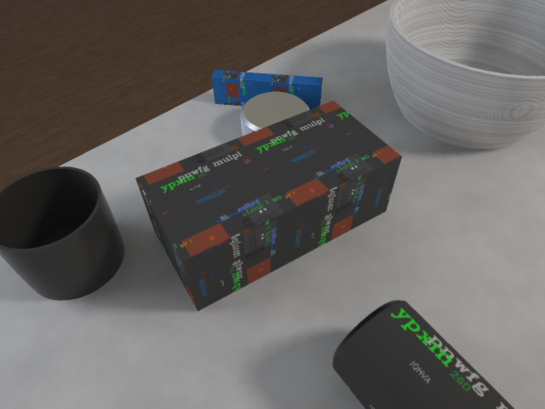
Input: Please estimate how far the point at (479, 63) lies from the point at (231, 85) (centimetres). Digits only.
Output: 36.0
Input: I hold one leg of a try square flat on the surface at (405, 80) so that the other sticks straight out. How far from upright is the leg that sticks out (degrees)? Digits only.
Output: 79
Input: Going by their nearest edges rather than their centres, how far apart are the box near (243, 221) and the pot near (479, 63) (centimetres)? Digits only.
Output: 9.5
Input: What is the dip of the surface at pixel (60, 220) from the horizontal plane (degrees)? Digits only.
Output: 87
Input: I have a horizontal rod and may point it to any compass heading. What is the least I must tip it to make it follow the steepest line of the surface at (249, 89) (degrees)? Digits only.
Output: 90
